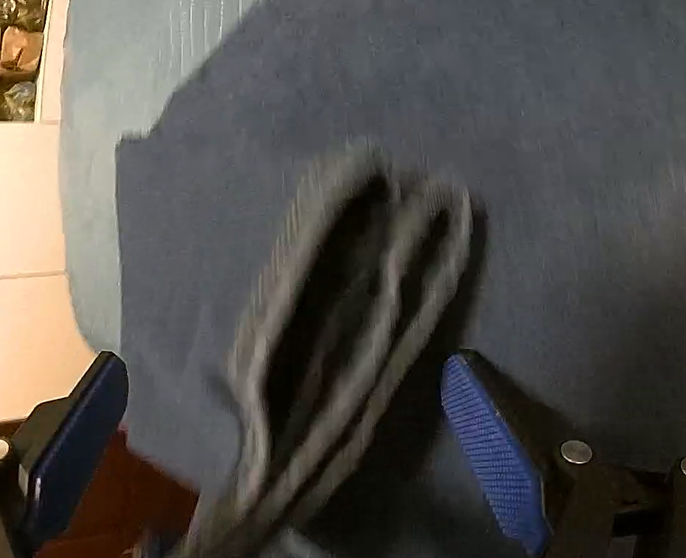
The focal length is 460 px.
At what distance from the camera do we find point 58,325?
122.2cm

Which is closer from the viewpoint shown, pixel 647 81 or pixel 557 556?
pixel 557 556

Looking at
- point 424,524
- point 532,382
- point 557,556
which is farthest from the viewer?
point 424,524

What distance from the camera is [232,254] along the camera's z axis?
205 millimetres

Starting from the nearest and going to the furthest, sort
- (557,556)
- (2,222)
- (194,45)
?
1. (557,556)
2. (194,45)
3. (2,222)

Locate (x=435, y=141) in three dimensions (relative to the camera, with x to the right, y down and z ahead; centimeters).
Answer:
(2.7, -3.9, 12.4)

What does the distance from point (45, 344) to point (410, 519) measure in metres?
1.43

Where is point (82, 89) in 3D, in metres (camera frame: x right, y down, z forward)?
(-0.299, -0.217, 0.429)

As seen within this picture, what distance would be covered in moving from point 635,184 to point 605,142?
12mm

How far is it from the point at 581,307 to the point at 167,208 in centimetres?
22.7

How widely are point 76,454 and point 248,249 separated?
0.428ft

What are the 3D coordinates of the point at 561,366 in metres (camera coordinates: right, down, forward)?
(0.056, 0.023, 0.105)

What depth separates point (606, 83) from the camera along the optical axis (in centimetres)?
8.6

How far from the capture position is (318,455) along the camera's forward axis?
0.406 ft

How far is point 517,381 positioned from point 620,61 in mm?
84

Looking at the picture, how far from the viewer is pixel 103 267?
0.39 meters

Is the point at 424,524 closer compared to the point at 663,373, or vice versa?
the point at 663,373

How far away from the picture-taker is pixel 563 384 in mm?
105

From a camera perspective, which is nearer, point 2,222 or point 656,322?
point 656,322

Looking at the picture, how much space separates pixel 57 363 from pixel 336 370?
1.46m

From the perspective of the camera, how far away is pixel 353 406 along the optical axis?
12.4 cm

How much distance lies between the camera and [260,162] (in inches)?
7.28

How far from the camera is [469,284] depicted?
12.3 cm
